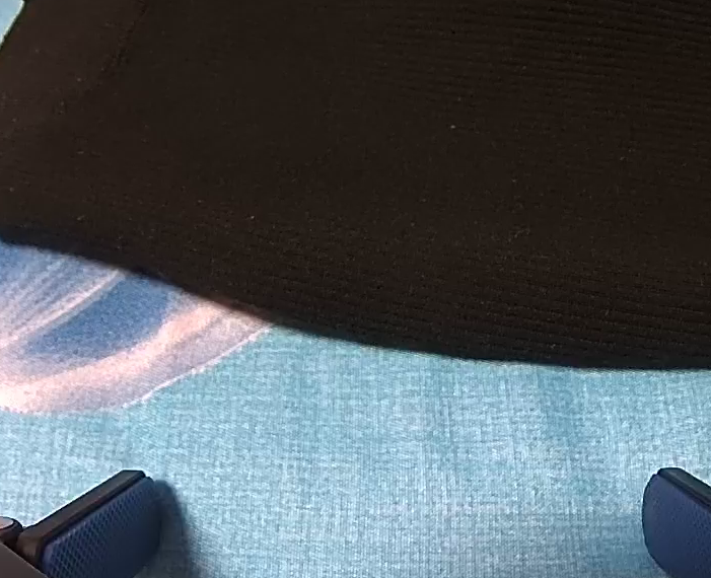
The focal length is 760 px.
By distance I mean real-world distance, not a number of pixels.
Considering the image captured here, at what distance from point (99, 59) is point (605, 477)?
6.66 inches

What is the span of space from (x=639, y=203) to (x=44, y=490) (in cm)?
14.1

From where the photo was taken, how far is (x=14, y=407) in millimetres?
156

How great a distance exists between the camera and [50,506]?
0.467 ft

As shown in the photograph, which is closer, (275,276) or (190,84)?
(275,276)

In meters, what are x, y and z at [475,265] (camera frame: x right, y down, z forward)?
(0.024, -0.005, 0.151)

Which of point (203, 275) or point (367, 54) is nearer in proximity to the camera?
point (203, 275)

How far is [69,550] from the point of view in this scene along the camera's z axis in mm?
101

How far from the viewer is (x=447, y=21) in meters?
0.183

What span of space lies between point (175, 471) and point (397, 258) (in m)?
0.063

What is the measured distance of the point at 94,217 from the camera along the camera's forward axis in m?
0.169

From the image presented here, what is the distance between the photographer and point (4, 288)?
17.5 centimetres

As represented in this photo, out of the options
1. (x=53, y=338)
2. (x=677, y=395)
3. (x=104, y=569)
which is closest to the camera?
(x=104, y=569)

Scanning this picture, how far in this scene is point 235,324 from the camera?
0.165 metres

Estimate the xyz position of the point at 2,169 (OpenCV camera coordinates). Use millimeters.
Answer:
(-92, -31, 180)

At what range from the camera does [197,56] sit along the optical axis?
19.5 centimetres

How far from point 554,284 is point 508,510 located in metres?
0.046
